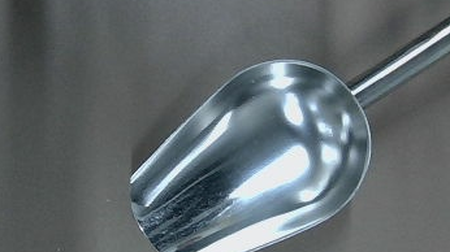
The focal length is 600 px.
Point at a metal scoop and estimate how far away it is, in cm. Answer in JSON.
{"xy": [271, 156], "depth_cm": 35.4}
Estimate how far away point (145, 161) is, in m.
0.379
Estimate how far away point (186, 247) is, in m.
0.365
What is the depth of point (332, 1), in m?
0.384
